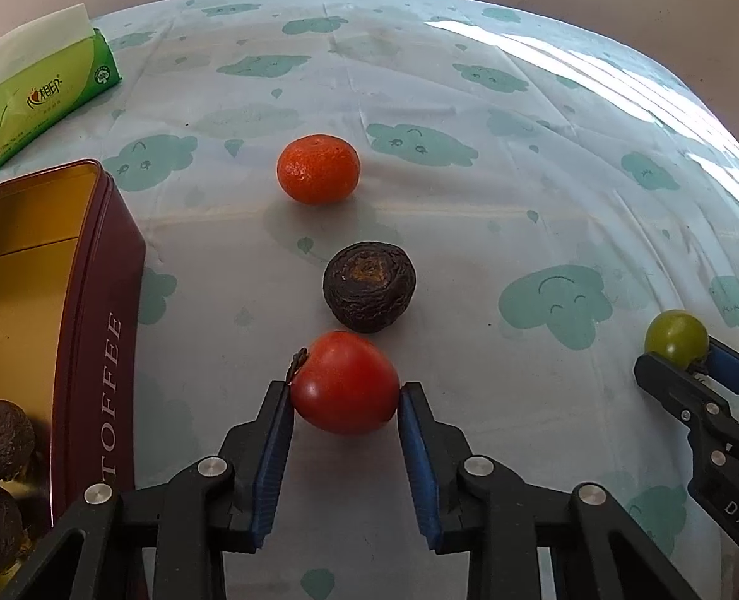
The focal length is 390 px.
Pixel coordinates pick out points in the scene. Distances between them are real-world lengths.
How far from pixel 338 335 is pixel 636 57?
70.9cm

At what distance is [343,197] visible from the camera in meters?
0.178

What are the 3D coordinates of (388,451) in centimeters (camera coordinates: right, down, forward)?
(0.7, 5.4, 13.1)

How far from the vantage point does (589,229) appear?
0.199 meters

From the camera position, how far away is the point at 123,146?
0.641ft

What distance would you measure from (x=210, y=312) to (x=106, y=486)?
9.5cm

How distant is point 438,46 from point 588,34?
369 mm

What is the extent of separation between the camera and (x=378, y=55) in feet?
0.900

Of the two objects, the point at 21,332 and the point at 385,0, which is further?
the point at 385,0

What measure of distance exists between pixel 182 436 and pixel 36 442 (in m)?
0.072

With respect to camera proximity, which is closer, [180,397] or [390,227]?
[180,397]

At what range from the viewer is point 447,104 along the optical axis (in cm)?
24.4

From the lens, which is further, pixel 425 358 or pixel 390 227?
pixel 390 227

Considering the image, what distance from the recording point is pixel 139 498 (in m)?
0.066

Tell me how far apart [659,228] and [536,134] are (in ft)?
0.362

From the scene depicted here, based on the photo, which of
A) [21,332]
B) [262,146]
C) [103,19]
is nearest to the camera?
[21,332]

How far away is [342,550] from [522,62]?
40.9 centimetres

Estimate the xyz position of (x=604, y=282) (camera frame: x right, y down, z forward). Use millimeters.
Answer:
(126, -9, 181)

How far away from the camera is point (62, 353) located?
8.3 centimetres

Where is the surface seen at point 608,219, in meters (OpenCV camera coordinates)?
(0.149, -0.049, 0.206)

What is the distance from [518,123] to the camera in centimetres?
24.4

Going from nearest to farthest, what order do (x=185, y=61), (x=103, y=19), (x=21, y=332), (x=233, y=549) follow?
(x=233, y=549) < (x=21, y=332) < (x=185, y=61) < (x=103, y=19)

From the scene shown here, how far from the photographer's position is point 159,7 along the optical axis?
335 millimetres
